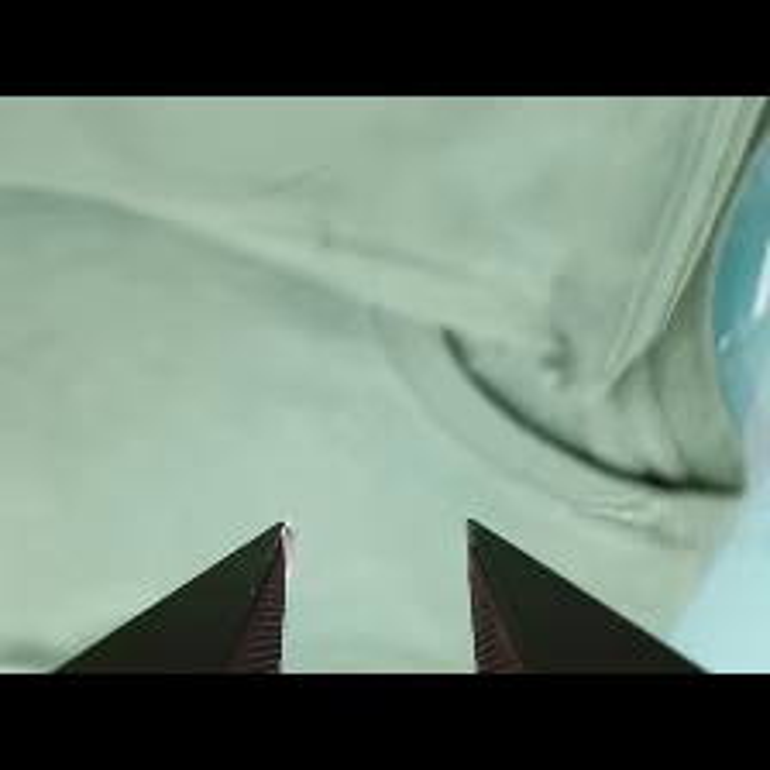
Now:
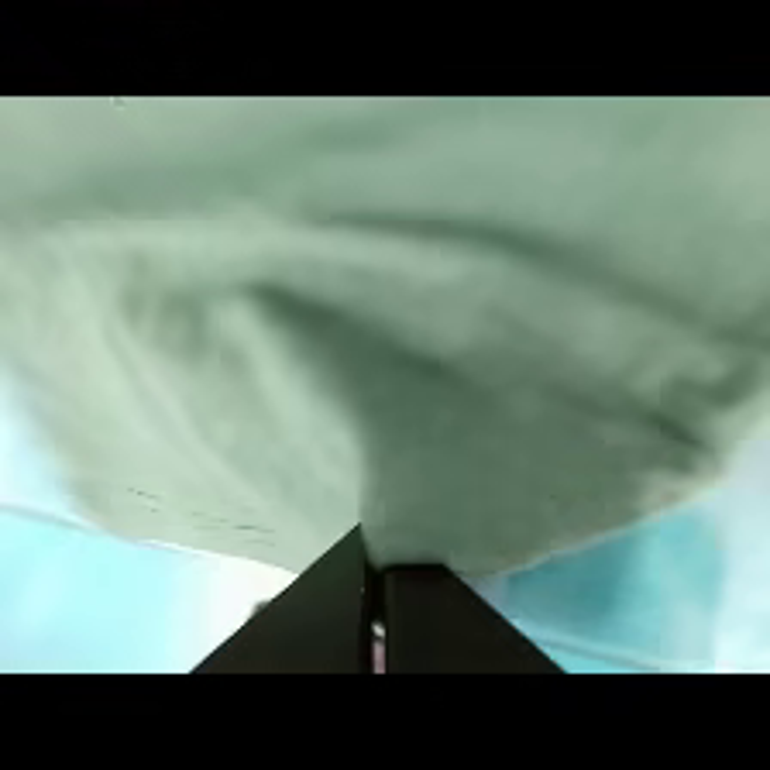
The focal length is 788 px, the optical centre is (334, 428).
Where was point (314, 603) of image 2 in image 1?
on the gripper
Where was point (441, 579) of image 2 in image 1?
on the gripper
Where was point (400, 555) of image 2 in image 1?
on the gripper
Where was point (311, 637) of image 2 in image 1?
on the gripper
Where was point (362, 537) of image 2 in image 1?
on the gripper
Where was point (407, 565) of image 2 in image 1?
on the gripper
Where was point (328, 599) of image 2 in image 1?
on the gripper
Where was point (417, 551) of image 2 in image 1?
on the gripper
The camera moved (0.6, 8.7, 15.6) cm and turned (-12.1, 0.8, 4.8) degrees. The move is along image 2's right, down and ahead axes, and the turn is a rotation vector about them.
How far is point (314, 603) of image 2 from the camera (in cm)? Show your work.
Same point in image 1: it moves with the camera, so can't triangulate
Depth by eye ≈ 12.5 cm
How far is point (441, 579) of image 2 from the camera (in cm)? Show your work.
Same point in image 1: it moves with the camera, so can't triangulate
Depth by eye ≈ 13.6 cm
